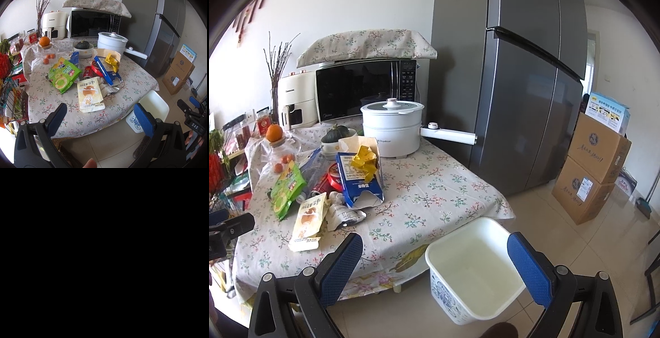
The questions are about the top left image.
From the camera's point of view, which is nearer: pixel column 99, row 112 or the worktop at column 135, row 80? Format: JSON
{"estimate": "pixel column 99, row 112"}
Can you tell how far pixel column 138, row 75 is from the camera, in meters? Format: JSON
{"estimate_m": 0.497}
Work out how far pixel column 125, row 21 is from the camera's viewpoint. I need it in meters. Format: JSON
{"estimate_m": 0.706}
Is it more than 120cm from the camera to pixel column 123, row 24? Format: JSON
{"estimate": false}
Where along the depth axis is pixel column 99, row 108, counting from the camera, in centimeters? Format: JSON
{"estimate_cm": 27.6}
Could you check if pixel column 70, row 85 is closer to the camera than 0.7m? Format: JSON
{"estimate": true}
